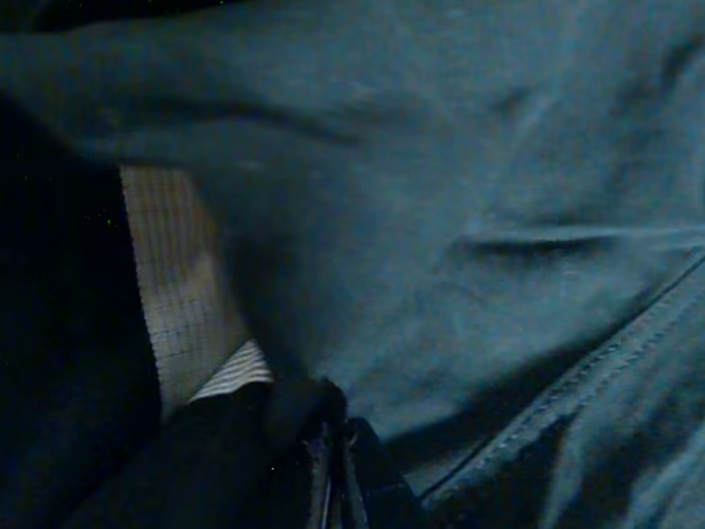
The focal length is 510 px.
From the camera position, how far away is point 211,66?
0.082 metres

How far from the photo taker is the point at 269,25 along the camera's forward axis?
8.6 centimetres

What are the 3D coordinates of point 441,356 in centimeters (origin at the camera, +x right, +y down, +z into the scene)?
(2.0, 2.1, 11.5)

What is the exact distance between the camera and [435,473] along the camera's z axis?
0.380 feet

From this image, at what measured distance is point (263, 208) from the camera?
0.306ft

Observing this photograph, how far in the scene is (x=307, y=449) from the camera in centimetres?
7.8

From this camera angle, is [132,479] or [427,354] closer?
[132,479]

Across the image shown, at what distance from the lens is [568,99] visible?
126 mm

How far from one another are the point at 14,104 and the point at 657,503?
6.92 inches

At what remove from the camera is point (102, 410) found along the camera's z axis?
0.077 meters

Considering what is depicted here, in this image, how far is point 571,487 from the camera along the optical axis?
134mm

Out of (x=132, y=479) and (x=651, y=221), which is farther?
(x=651, y=221)

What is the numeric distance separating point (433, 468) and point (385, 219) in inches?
2.27

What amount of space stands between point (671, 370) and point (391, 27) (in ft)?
0.410

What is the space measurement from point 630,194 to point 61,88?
13.2 centimetres

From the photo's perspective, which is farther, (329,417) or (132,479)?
(329,417)

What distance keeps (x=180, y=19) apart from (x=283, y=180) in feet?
0.102

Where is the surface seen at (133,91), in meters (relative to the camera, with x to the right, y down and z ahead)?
(-0.034, -0.027, 0.078)

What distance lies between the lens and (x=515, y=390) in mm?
126

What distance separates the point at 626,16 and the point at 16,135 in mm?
139

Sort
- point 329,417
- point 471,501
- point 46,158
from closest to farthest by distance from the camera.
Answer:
point 46,158 < point 329,417 < point 471,501

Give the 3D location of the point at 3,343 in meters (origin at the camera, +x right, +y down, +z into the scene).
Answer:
(-0.049, 0.011, 0.070)

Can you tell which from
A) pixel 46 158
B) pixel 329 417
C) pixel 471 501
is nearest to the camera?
pixel 46 158
